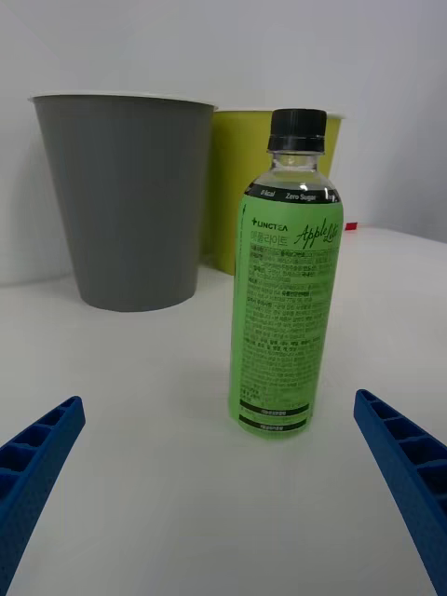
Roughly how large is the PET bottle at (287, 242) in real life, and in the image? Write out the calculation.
True span ≈ 19.8 cm
Endpoints: (269, 436), (301, 109)
Span in the image = √((301 - 269)² + (436 - 109)²) = 329 px
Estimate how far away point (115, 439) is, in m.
0.244
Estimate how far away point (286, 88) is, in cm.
64.8
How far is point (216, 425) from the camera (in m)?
0.257
